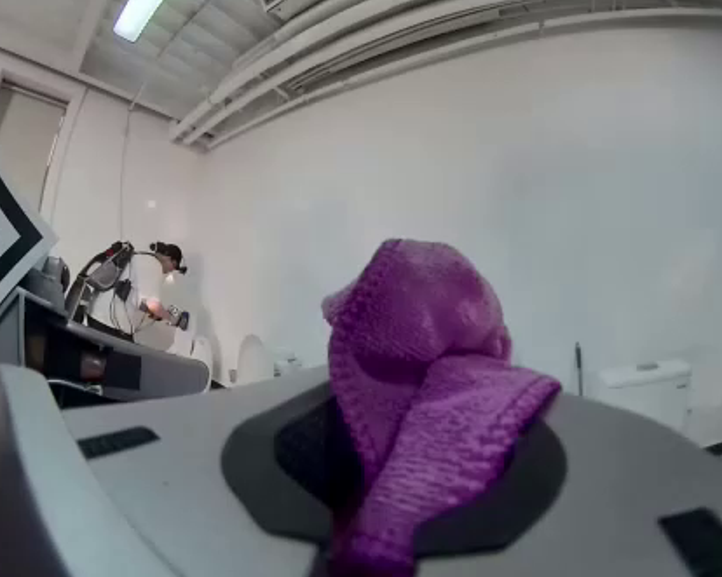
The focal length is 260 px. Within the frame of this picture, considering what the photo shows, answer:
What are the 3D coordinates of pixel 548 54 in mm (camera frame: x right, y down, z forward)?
(1105, -1352, 931)

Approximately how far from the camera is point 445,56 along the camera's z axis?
1.266 meters

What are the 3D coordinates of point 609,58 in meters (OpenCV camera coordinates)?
(1.431, -1.264, 0.738)

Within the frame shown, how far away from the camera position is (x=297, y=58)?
1.448m

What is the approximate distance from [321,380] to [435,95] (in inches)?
71.63

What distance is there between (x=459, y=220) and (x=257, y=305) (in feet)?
5.668

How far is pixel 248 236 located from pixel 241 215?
0.812 ft

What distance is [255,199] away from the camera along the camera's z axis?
2214mm

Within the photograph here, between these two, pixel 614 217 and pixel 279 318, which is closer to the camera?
pixel 614 217

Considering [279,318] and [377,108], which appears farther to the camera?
[279,318]

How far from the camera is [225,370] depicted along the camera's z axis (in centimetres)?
250.8

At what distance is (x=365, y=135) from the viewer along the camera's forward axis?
1.610 metres

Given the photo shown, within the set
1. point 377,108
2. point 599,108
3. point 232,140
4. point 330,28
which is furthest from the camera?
point 232,140

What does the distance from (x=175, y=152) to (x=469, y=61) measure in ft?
10.126

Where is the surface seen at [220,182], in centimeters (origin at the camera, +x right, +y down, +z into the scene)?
(-153.5, -106.5, 254.3)

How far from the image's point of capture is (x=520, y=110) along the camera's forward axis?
1.084m

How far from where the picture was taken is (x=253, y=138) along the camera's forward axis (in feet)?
7.438

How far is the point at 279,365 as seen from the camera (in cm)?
147.9

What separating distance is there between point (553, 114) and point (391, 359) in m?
1.659

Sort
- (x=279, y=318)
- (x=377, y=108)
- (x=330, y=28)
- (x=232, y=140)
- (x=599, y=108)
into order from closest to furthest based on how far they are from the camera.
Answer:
(x=599, y=108) < (x=330, y=28) < (x=377, y=108) < (x=279, y=318) < (x=232, y=140)

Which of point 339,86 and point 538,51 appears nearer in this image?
point 538,51

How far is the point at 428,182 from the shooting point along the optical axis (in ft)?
4.616

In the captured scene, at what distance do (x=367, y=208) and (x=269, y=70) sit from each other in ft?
4.538
